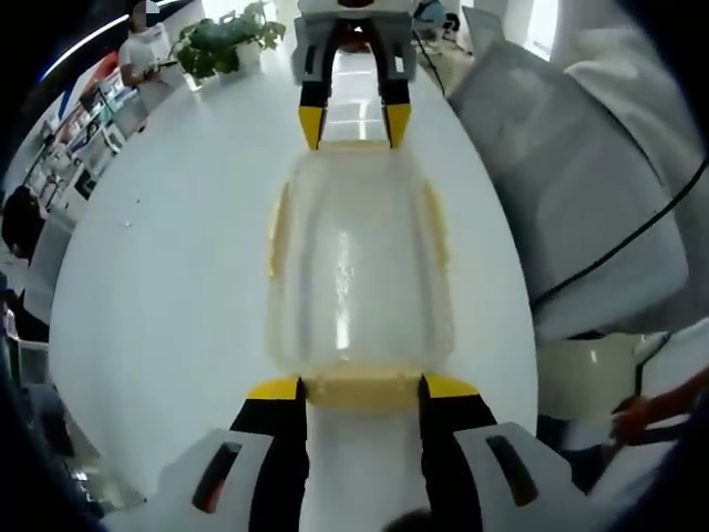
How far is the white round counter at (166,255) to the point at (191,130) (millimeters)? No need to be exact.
About 367 mm
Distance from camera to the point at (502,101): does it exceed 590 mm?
Nope
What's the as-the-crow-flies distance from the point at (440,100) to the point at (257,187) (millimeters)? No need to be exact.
About 358 mm
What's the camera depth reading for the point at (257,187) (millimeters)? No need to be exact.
About 258 mm
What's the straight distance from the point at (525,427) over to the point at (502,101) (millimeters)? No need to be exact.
About 421 mm
